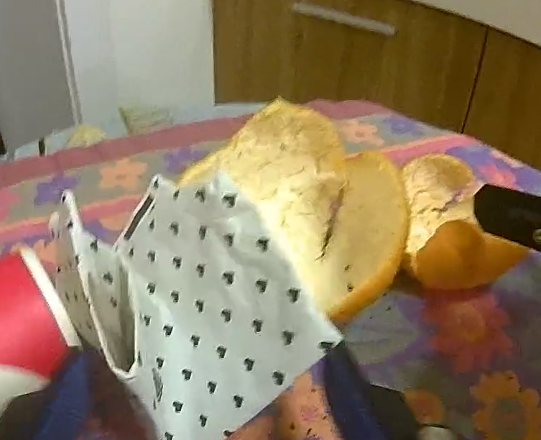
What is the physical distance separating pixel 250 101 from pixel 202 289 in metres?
0.598

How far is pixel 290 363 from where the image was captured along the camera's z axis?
101mm

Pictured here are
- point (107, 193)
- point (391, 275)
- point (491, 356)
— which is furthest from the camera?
point (107, 193)

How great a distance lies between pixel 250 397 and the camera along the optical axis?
0.348ft

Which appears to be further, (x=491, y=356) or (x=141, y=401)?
(x=491, y=356)

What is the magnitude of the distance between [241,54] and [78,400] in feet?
2.024

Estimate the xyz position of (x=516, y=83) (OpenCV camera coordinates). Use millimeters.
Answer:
(275, -150, 417)

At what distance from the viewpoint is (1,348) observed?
9.6 cm

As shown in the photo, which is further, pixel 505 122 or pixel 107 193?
pixel 505 122

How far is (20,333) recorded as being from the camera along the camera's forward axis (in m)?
0.100

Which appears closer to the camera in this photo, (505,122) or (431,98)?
(505,122)

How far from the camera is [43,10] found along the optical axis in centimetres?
43.7

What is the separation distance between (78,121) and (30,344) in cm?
47.9

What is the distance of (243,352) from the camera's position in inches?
4.19

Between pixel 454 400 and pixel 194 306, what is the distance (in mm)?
106

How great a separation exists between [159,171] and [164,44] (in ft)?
1.344

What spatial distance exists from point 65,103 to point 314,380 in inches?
19.54

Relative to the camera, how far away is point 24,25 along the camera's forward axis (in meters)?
0.480

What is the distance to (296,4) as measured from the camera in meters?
0.527

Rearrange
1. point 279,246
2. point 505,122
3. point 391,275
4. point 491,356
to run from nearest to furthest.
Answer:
point 279,246 < point 391,275 < point 491,356 < point 505,122

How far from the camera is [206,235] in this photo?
11.2 centimetres

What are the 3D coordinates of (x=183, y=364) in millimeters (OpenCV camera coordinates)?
(-23, 39, 113)

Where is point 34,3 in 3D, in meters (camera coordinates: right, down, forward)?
(-0.280, -0.274, 0.440)
